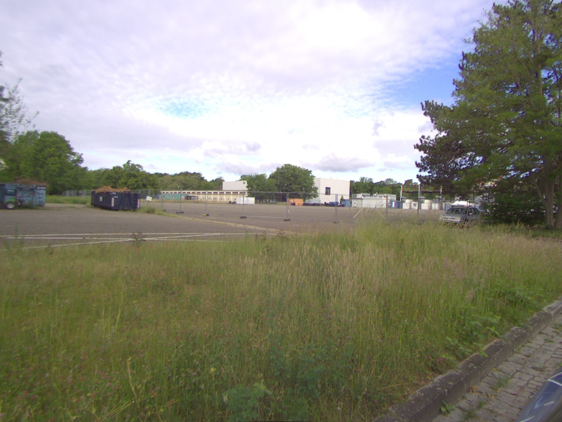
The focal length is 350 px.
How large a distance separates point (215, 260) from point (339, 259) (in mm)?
2219

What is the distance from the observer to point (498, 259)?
643 centimetres

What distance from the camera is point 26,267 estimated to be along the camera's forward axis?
4703mm

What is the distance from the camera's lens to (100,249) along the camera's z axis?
6082 millimetres

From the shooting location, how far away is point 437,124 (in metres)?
24.6

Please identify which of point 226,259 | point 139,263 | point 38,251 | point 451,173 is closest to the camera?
point 139,263

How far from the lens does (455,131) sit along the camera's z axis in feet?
79.2

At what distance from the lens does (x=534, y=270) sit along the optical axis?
6624 mm

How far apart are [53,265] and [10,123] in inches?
930

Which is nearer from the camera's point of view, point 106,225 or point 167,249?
point 167,249

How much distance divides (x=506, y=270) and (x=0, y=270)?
7.91 m

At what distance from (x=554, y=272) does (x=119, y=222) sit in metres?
15.4

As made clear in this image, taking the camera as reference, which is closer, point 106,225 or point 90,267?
point 90,267

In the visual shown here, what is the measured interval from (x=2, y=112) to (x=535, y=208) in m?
36.0

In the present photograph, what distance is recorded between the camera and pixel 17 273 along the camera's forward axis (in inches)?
180

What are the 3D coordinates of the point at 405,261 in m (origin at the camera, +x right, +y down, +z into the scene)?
(2.21, 0.87, 6.24)

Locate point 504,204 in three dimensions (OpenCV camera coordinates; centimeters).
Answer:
(1368, -38, 2141)

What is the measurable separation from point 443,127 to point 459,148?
511cm

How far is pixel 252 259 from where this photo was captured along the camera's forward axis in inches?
247

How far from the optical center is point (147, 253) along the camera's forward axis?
597 centimetres

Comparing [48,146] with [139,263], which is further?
[48,146]

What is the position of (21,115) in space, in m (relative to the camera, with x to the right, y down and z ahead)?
(-17.21, -6.05, 22.91)

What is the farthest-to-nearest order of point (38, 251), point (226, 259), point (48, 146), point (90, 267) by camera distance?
point (48, 146)
point (38, 251)
point (226, 259)
point (90, 267)
